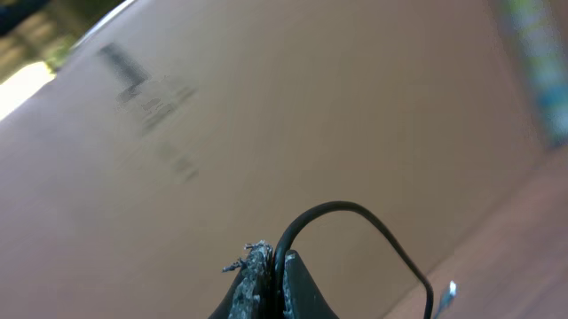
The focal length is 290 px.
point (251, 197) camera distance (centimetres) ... 51
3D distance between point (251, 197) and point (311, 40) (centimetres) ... 29
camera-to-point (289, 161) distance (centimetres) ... 52
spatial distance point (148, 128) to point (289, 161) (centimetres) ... 24
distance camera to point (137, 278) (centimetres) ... 49
